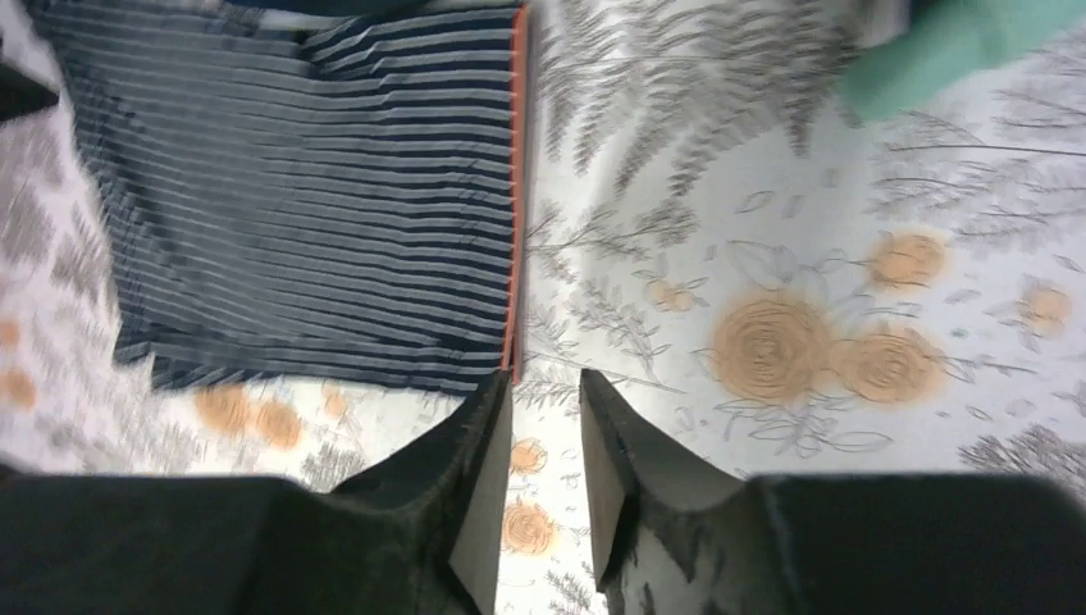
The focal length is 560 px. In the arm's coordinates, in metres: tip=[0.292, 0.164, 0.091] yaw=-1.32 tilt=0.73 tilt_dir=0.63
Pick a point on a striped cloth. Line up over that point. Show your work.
Striped cloth: pixel (300, 154)
Where the gripper would land: (614, 316)
Offset right in the picture ≈ -0.150 m
Offset up in the picture ≈ 0.070 m
Picture right, in the arm's axes = (cos(yaw), sin(yaw)) = (cos(-1.32), sin(-1.32)) = (0.248, -0.969)
Picture up, in the arm's axes = (-sin(yaw), cos(yaw)) = (0.969, 0.248)
Move = offset right * picture right + offset up * picture up = -0.150 * (0.248, -0.969) + 0.070 * (0.969, 0.248) = (0.031, 0.163) m
New position = tip + move = (0.292, 0.164) + (0.031, 0.163) = (0.323, 0.327) m
Length of the move = sqrt(0.031^2 + 0.163^2) = 0.166 m
Already lined up (within 0.02 m)? 0.166 >= 0.02, so no
